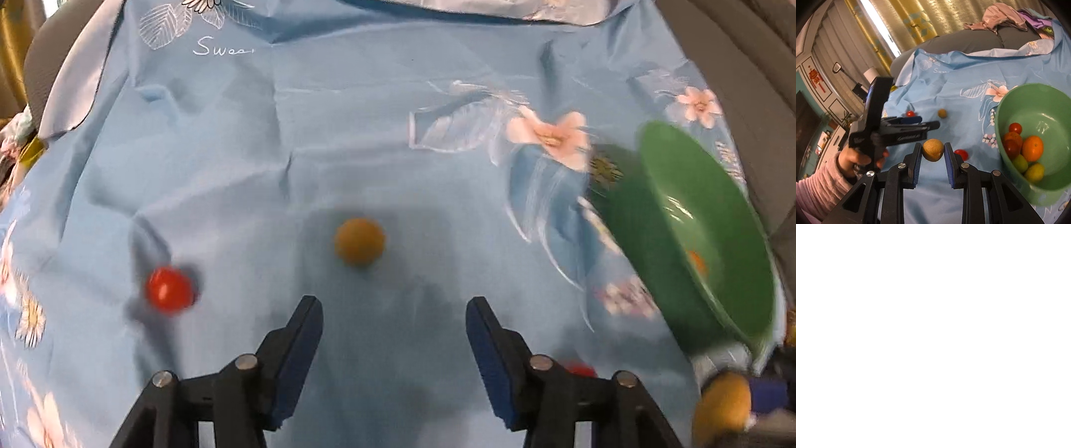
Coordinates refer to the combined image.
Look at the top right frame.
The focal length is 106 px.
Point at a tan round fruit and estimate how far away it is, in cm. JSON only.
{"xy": [933, 150], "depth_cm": 10.7}
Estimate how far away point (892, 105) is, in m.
0.496
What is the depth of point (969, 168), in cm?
7.3
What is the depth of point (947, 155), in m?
0.094
